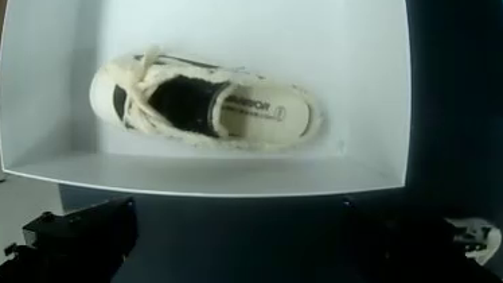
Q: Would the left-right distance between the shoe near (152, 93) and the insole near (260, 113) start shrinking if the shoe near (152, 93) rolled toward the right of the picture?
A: Yes.
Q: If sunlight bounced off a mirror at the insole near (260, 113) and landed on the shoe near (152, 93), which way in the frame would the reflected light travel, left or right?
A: Left.
